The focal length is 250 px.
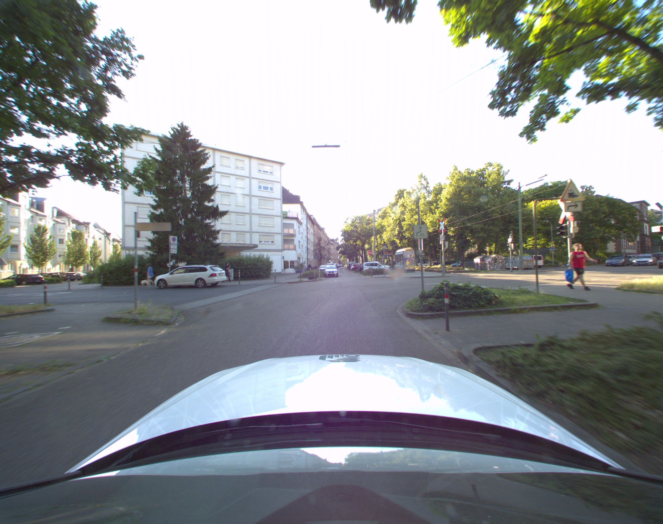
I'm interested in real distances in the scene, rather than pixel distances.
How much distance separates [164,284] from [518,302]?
61.4 feet

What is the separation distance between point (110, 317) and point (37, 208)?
208 feet

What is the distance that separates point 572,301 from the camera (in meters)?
6.98

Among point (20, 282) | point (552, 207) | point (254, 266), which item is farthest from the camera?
point (552, 207)

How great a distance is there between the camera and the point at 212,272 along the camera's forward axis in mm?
15923

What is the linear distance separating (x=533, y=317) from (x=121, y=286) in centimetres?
2632

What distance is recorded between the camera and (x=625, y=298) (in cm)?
732

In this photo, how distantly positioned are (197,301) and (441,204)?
1432 inches

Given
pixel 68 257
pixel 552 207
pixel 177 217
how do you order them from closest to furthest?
1. pixel 177 217
2. pixel 68 257
3. pixel 552 207

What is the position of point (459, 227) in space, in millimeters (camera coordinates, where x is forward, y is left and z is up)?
(33524, -16689, 4351)

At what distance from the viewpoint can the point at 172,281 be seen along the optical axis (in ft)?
52.1

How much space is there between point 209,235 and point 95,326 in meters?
17.6

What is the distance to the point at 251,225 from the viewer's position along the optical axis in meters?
39.6

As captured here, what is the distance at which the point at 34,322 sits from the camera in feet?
21.7

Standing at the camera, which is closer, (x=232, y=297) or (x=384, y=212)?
(x=232, y=297)

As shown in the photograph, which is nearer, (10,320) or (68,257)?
(10,320)

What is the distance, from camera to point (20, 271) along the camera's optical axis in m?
38.7

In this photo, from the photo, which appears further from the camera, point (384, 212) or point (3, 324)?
point (384, 212)

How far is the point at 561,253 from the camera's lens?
38.1 metres

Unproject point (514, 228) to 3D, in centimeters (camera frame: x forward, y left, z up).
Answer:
(3228, -2324, 408)

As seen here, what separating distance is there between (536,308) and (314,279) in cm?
1845

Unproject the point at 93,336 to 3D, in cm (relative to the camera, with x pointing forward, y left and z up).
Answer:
(545, 534, -165)

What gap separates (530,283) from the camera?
1291cm
